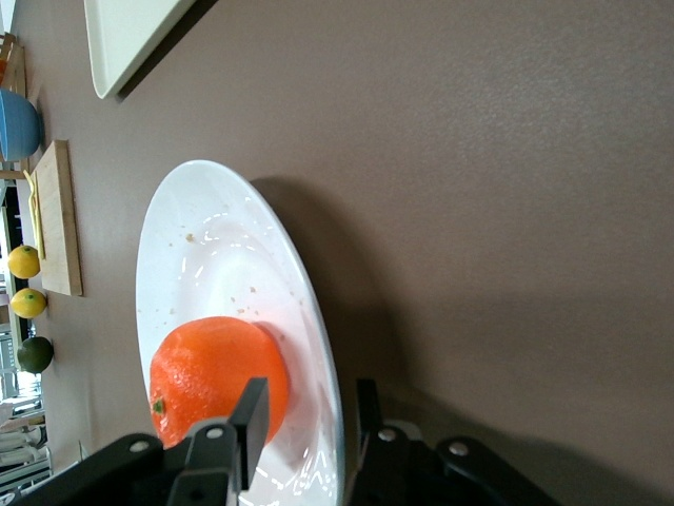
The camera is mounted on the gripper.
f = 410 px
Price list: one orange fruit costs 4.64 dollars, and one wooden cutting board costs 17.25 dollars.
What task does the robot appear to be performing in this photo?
Grasping or moving a plate with fruit
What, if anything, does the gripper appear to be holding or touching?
The gripper's fingers are positioned on either side of the white plate's rim, apparently to grip it.
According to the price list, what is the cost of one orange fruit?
One orange fruit costs 4.64 dollars.
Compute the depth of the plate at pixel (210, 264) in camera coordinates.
10.1 inches
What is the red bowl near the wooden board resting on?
The bowl near the wooden board is blue, not red.
